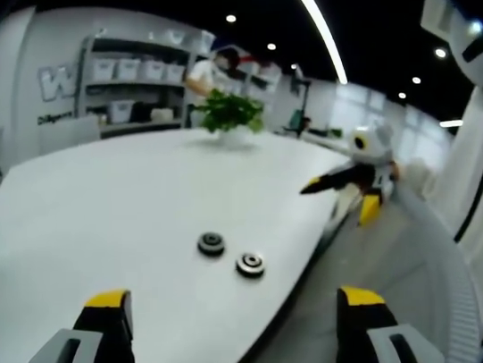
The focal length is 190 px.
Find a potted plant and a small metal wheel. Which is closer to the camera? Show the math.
Potted plant: pixel (228, 113), depth ≈ 84.8 cm
Small metal wheel: pixel (210, 243), depth ≈ 28.3 cm
Depths: 28.3 < 84.8
Answer: small metal wheel
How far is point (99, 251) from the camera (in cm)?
24.4
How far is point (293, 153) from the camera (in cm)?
113.3
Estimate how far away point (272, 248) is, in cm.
32.1
